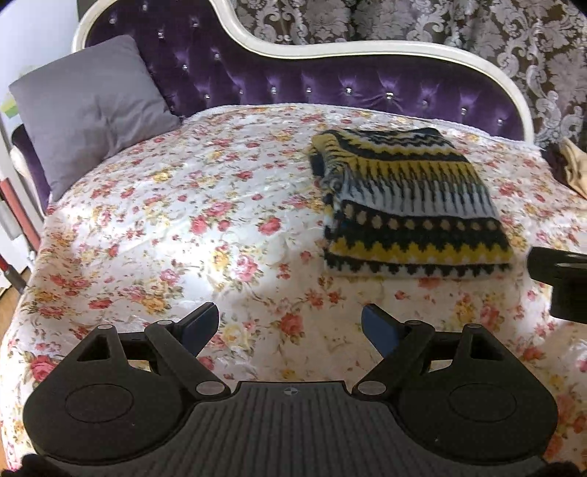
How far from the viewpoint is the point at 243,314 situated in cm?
25.4

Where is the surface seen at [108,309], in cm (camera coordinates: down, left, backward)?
(5.8, 16.5, -20.6)

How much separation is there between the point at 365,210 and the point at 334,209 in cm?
2.7

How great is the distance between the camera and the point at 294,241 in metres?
0.272

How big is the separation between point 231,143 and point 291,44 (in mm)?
370

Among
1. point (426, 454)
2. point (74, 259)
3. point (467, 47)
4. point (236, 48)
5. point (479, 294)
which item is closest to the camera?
point (426, 454)

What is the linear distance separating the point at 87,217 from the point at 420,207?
18.28 inches

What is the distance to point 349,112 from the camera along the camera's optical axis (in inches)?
21.34

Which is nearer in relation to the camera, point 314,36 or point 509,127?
point 509,127

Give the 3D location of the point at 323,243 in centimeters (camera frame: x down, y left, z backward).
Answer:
(-0.1, -3.0, -23.9)

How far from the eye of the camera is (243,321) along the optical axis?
250 mm

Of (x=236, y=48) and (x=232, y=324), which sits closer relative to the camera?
(x=232, y=324)

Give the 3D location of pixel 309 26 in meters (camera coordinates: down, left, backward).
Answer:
(-0.562, -0.049, -0.540)

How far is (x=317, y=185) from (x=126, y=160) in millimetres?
389

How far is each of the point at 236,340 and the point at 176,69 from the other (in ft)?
2.353

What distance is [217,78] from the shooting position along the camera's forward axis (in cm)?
61.2

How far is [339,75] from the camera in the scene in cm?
54.0

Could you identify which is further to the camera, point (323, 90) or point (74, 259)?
point (323, 90)

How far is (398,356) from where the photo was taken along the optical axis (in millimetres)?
73

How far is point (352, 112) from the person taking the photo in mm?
541

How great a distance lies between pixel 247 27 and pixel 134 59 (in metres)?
0.307

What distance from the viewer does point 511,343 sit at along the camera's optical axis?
187 mm

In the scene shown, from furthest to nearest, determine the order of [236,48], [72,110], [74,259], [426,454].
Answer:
[236,48] > [72,110] > [74,259] > [426,454]
